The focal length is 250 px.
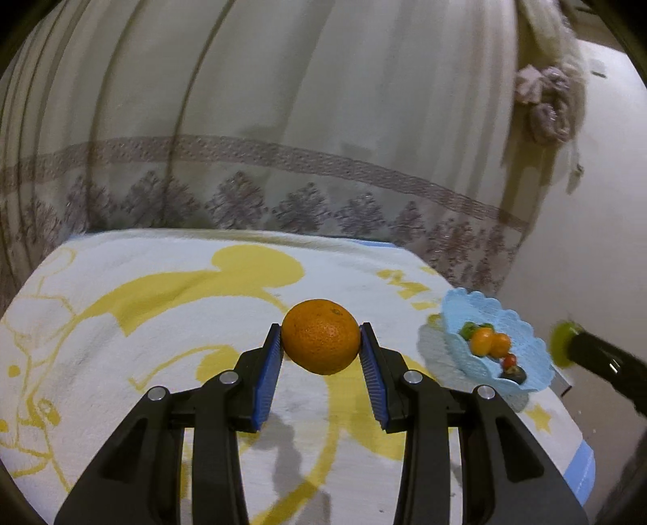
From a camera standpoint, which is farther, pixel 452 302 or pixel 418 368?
pixel 452 302

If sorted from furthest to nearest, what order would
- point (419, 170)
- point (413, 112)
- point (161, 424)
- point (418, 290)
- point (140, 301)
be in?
point (419, 170), point (413, 112), point (418, 290), point (140, 301), point (161, 424)

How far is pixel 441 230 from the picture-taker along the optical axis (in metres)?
0.606

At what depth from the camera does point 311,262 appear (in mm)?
448

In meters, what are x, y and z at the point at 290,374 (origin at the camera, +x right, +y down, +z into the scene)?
(-0.031, 0.111, 0.236)

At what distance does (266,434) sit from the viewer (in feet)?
0.564

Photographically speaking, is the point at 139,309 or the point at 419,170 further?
the point at 419,170

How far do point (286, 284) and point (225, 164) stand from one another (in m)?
0.278

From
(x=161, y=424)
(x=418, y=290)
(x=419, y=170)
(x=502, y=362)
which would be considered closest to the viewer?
(x=161, y=424)

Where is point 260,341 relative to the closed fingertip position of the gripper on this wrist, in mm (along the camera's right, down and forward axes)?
(-67, 50, 134)

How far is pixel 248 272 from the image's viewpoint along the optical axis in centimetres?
37.0

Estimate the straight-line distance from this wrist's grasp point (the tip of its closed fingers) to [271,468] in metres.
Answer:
0.132

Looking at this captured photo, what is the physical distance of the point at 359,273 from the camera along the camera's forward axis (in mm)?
436

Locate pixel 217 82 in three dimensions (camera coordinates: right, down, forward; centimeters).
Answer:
(-19.1, -33.9, 33.7)

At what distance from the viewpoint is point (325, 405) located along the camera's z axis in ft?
0.698

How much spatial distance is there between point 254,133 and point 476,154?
0.566 m

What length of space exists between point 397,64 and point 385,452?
0.705 meters

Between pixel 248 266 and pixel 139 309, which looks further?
pixel 248 266

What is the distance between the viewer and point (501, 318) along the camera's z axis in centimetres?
34.3

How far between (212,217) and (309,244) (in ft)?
0.706

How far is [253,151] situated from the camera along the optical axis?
0.454 metres

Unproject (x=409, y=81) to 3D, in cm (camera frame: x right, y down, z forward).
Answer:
(21.6, -44.9, 45.5)

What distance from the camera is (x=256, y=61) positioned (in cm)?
33.9

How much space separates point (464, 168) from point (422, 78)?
260 millimetres

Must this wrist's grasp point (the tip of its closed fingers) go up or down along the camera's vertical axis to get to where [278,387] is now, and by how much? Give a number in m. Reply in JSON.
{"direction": "down", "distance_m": 0.083}

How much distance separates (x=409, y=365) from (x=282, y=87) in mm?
518

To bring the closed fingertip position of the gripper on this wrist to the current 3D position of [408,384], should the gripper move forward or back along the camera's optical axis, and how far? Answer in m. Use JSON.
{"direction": "back", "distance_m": 0.058}
